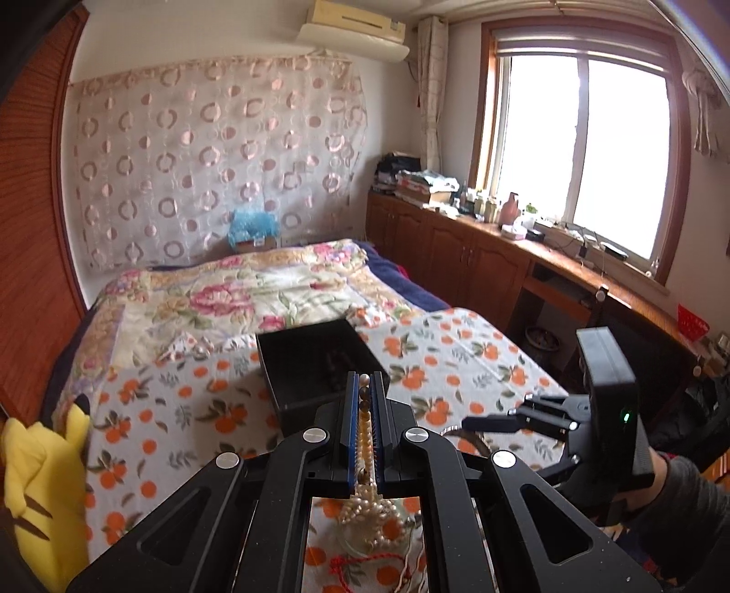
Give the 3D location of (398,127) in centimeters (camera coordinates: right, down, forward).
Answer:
(29.3, -157.8, 204.7)

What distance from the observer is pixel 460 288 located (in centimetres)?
165.2

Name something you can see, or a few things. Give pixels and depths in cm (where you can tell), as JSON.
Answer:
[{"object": "box", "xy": [310, 356], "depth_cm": 38.0}, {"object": "pearl necklace", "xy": [363, 434]}]

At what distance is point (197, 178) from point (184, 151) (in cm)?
23.0

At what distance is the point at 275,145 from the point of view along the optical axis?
170.2cm

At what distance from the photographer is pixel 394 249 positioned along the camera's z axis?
7.030 feet

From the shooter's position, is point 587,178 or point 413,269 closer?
point 587,178

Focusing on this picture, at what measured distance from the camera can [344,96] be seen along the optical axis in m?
1.70

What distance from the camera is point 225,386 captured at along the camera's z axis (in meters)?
0.33

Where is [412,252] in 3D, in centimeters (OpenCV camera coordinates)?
(34.3, -41.2, 196.3)

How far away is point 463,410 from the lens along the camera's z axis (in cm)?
33.7

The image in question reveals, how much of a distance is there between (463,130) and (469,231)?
3.129 feet

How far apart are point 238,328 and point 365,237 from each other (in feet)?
5.79

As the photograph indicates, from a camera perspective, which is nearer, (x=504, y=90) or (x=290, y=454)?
(x=290, y=454)

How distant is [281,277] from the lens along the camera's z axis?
1.23 meters

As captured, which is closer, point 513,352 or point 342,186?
point 513,352

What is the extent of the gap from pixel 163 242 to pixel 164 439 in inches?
76.21

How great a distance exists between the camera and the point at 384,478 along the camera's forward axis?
6.4 centimetres
